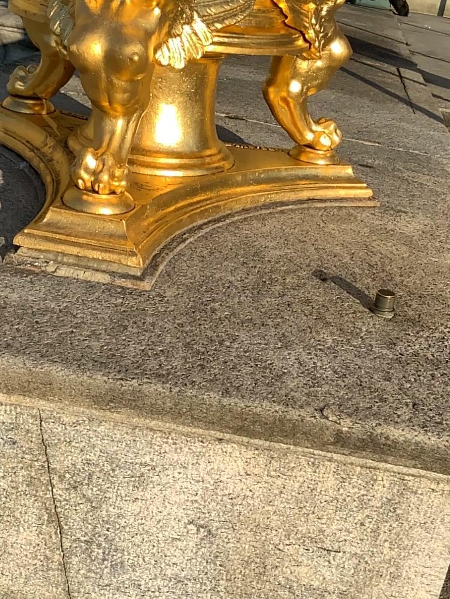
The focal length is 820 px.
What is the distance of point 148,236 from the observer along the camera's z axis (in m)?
1.28

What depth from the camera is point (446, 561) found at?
1.18m

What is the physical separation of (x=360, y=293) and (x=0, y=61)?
156 centimetres

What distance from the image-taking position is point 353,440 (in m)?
0.98

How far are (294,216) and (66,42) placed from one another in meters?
0.54

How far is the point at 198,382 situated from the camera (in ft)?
3.28

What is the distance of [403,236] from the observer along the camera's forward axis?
156 cm

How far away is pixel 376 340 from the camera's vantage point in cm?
114

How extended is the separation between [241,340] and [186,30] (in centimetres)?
50

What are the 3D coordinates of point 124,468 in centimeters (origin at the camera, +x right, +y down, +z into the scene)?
(-14, 24, 119)

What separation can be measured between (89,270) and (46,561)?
0.46 m

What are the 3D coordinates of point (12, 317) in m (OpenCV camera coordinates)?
(-0.28, 0.02, 1.08)

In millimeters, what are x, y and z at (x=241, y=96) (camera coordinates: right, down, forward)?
(47, -596, 2429)

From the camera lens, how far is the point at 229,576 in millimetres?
1239

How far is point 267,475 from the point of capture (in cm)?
116

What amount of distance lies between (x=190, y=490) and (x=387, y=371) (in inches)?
13.5

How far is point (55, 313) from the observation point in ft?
3.62

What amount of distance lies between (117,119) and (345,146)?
1.02 metres
